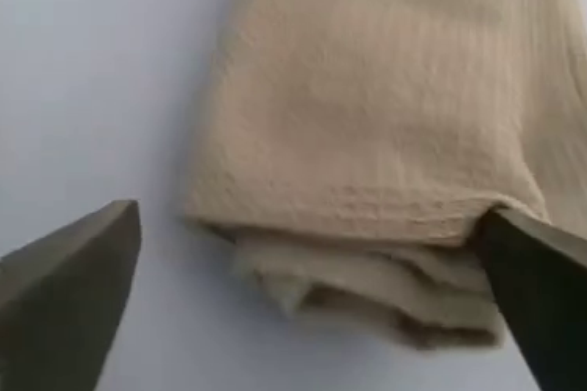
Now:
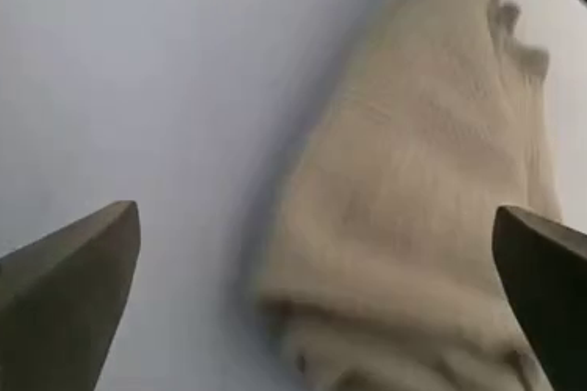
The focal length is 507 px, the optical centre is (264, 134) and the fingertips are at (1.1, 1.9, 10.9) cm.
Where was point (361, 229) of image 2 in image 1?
[303, 115]
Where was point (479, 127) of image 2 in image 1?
out of view
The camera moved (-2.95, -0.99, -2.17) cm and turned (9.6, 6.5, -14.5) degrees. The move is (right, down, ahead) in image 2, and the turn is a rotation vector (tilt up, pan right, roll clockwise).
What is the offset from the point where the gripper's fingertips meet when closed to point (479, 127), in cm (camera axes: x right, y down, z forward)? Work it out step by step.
In image 1: out of view, so can't triangulate
Depth by eye ≈ 18.7 cm
Right of the camera = (x − centre x) × depth / focal length = (479 − 264) × 18.7 / 507 = 7.9 cm
Down from the camera = (y − centre y) × depth / focal length = (127 − 134) × 18.7 / 507 = -0.3 cm
Offset = (right, down, depth) − fingertips = (7.9, -0.3, 18.7) − (1.1, 1.9, 10.9) = (6.8, -2.2, 7.8) cm
Would closing now pinch that exact spot? no
